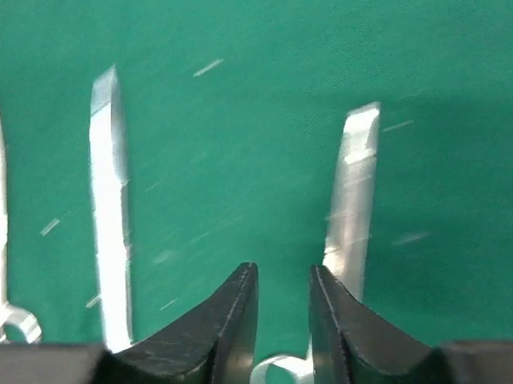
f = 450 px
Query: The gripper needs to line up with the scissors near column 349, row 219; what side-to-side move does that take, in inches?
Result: right by 1.1
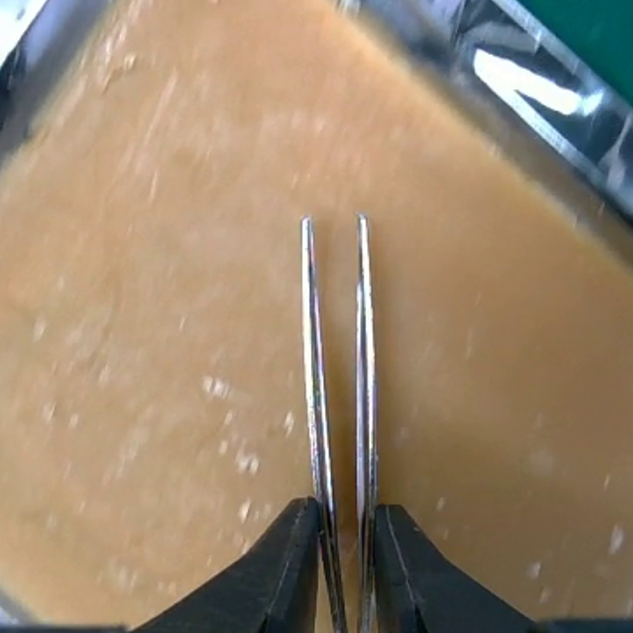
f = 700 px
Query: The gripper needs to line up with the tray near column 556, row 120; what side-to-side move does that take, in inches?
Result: right by 1.7
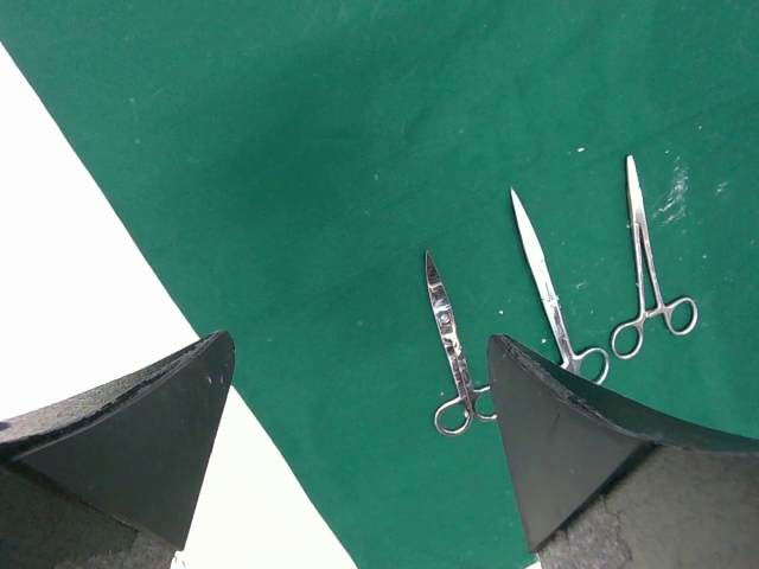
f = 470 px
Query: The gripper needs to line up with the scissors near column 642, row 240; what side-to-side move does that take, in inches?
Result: right by 6.8
